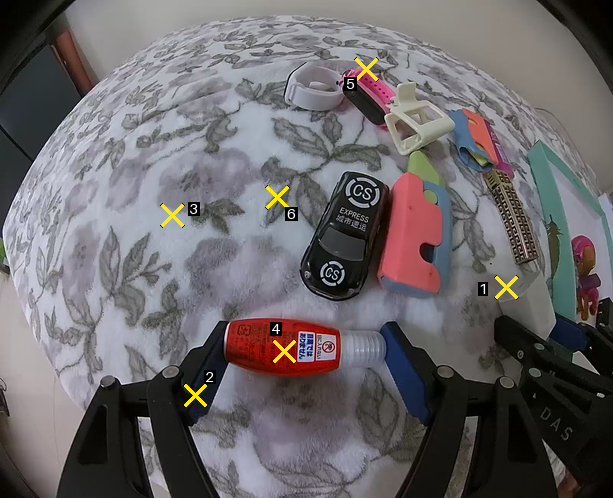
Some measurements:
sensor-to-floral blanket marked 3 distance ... 13.9 cm
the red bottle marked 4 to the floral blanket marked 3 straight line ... 11.5 cm
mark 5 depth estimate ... 18.9 cm
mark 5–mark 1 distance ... 25.4 cm
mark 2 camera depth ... 6.3 cm
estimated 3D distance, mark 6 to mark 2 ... 11.6 cm
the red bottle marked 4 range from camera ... 9.5 cm
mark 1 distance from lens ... 12.3 cm
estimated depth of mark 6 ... 14.1 cm
